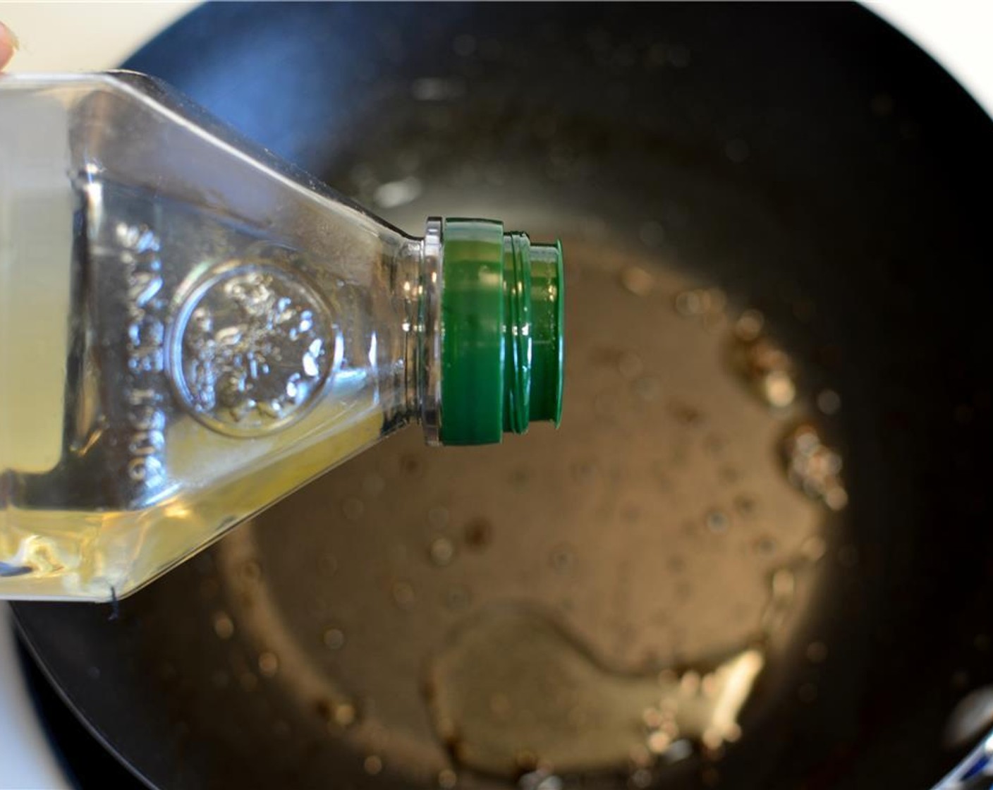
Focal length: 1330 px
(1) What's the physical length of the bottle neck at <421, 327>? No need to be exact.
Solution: Roughly 32mm at its longest.
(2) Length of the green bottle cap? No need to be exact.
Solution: Roughly 31mm.
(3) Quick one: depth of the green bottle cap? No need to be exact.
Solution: 183mm from the camera.
